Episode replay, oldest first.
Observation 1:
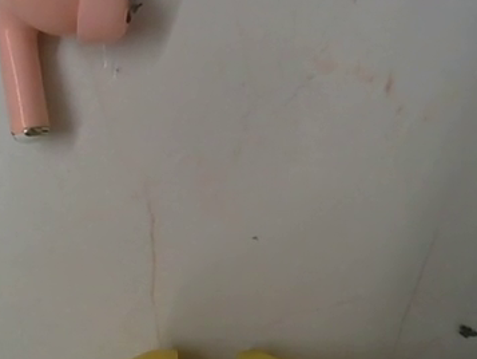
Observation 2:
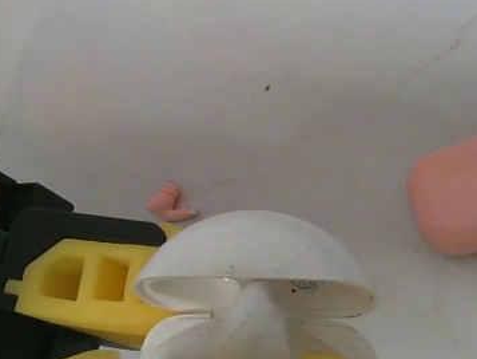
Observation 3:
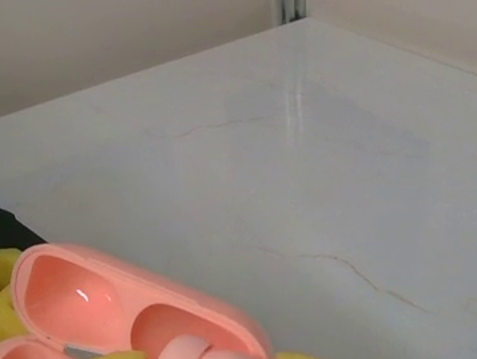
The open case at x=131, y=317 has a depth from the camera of 10 centimeters.
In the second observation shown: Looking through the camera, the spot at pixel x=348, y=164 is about 26 centimeters away.
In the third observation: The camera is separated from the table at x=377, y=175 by 44 centimeters.
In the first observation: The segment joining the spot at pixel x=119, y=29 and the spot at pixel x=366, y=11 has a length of 4 centimeters.
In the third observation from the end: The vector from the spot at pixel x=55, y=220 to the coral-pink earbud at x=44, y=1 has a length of 4 centimeters.
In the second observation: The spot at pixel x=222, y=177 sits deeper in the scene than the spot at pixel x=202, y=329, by 20 centimeters.
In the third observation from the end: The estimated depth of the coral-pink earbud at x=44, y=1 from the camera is 7 centimeters.
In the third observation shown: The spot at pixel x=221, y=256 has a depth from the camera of 37 centimeters.
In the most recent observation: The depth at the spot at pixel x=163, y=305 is 10 centimeters.
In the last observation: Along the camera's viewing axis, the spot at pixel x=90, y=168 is 48 centimeters out.
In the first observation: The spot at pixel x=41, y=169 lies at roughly 9 centimeters from the camera.
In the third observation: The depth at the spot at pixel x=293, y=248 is 37 centimeters.
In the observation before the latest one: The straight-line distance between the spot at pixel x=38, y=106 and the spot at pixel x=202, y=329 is 38 centimeters.
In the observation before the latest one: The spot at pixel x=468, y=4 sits 26 centimeters from the camera.
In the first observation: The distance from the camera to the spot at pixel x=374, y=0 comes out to 9 centimeters.
